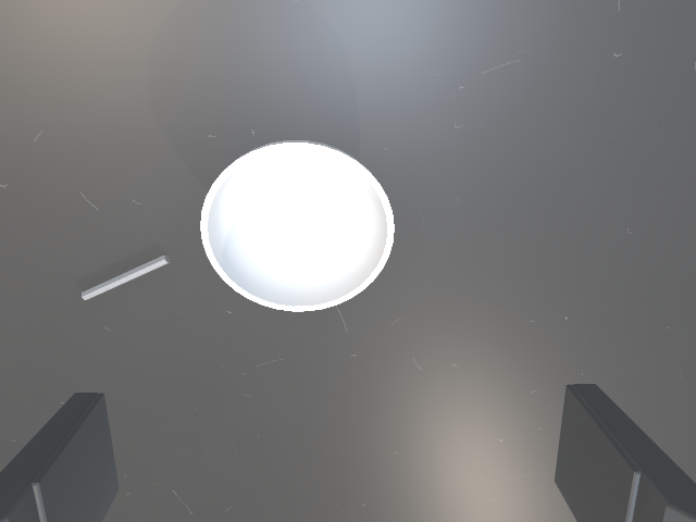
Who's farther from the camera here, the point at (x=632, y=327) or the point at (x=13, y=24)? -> The point at (x=632, y=327)
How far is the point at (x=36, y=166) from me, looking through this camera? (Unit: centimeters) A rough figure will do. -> Approximately 26 cm
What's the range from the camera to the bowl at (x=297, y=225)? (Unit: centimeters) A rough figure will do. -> Approximately 28 cm
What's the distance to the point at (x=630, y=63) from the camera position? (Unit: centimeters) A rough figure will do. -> Approximately 25 cm
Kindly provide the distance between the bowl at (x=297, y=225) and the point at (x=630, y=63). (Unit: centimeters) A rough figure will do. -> Approximately 17 cm
